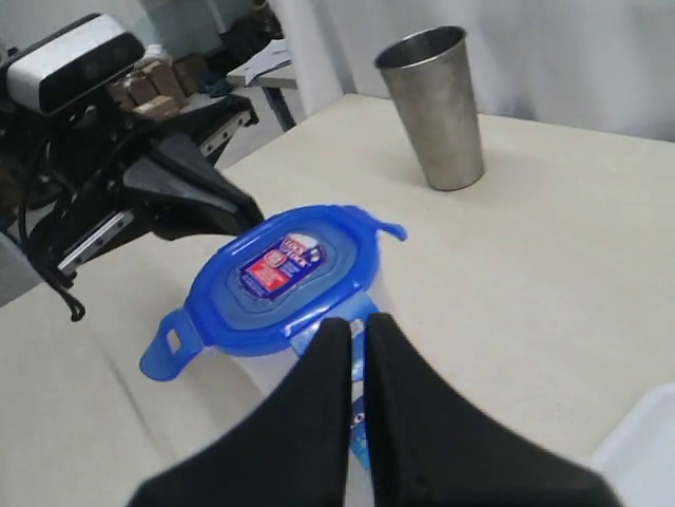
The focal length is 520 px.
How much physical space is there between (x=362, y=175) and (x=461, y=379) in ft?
1.125

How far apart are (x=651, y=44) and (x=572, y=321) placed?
10.38 inches

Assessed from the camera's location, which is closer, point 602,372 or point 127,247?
point 602,372

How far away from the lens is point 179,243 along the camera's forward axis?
683mm

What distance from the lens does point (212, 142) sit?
35.5 cm

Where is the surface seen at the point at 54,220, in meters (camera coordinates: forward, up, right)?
(0.322, 0.009, -0.173)

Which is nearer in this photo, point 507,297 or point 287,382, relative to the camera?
point 287,382

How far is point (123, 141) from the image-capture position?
1.020 feet

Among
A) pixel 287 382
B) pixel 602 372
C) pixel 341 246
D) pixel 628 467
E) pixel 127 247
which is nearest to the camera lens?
pixel 287 382

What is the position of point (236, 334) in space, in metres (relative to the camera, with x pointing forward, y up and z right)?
(0.197, -0.038, -0.038)

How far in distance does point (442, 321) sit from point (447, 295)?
0.097 ft

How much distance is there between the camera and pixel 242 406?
0.420 metres

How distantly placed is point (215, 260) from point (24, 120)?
156 millimetres

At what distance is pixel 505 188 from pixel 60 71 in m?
0.413

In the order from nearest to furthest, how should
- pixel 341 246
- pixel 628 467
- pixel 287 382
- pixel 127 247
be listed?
1. pixel 287 382
2. pixel 341 246
3. pixel 628 467
4. pixel 127 247

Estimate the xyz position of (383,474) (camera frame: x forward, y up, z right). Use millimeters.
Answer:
(80, -37, 7)

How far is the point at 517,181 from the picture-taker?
1.762 feet

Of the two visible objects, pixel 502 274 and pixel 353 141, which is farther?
pixel 353 141

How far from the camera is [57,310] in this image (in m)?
0.652

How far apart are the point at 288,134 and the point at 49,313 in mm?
435

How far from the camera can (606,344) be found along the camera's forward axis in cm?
35.2

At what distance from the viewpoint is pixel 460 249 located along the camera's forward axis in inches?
18.93

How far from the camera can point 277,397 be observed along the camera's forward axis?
0.080 m
